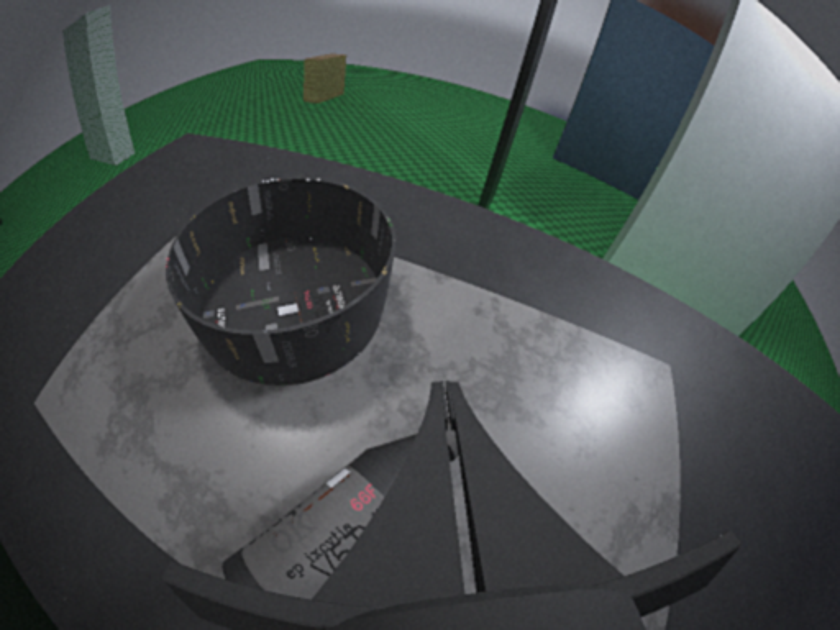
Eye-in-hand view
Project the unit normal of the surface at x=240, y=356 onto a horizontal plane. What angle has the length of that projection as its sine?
88 deg
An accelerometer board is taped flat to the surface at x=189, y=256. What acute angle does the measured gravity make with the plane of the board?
2 deg
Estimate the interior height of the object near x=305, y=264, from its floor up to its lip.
6.7cm
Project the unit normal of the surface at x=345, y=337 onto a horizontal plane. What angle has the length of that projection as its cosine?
2 deg
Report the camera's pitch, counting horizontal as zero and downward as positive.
50 deg
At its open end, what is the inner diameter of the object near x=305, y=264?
17.0cm
